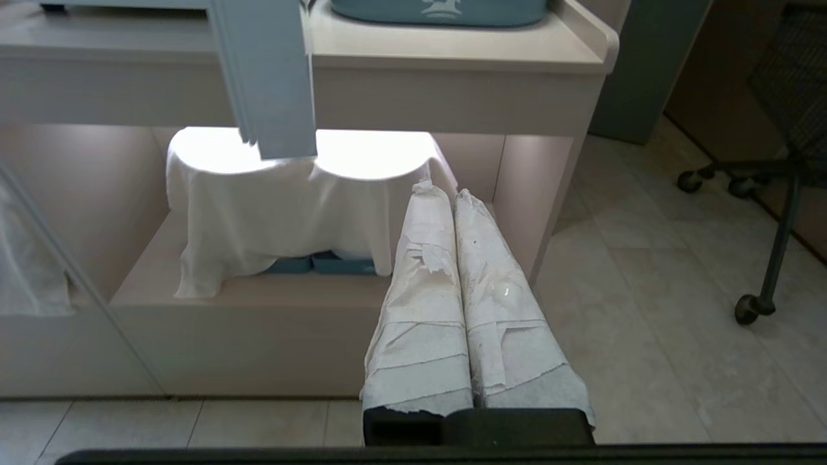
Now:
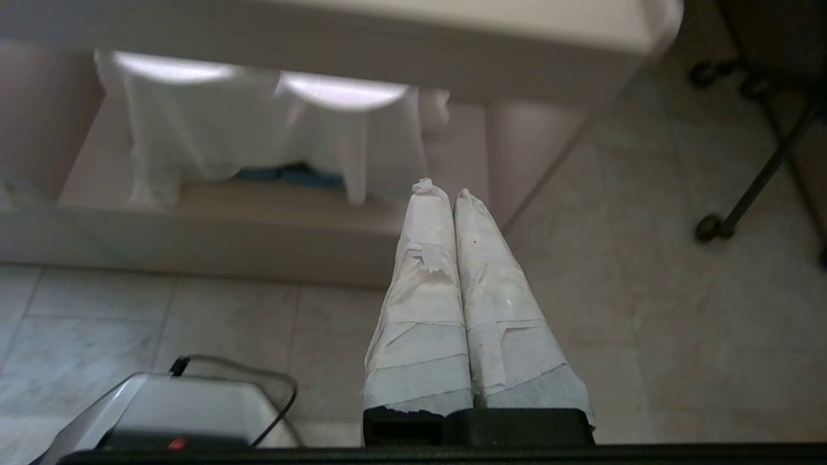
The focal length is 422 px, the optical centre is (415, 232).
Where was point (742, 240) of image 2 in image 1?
[788, 319]
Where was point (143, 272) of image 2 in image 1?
[170, 399]
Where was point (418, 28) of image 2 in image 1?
[422, 70]
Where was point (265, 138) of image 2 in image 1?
[300, 222]
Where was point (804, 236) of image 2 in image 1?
out of view
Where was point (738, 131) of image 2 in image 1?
[741, 223]
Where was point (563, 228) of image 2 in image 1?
[594, 324]
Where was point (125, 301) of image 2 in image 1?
[148, 432]
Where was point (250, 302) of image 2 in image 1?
[277, 423]
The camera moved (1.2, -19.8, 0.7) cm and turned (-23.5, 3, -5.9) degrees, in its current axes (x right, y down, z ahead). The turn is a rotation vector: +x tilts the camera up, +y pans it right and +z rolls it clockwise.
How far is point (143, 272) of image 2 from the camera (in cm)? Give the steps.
Match in image 1: (170, 399)
Lens distortion: small
Without the rotation = (170, 399) rotated by (23.5, -3, 5.9) degrees = (149, 195)
Parallax in y = 195 - 272 = -77 px
Pixels from centre = 195 - 232 = -37 px
Depth = (focal length * move down - pixels from centre * move ahead) / parallax = (422 * (-19.8) - (-37) * 0.7) / (-77) = (-8355.6 - (-25.9)) / (-77) = -8329.7 / (-77) = 108.2 cm
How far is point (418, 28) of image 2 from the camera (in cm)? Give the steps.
Match in image 1: (422, 70)
Lens distortion: small
Without the rotation = (422, 70) rotated by (23.5, -3, 5.9) degrees = (431, -181)
Parallax in y = -181 - 28 = -209 px
Pixels from centre = -181 - 232 = -413 px
Depth = (focal length * move down - pixels from centre * move ahead) / parallax = (422 * (-19.8) - (-413) * 0.7) / (-209) = (-8355.6 - (-289.1)) / (-209) = -8066.5 / (-209) = 38.6 cm
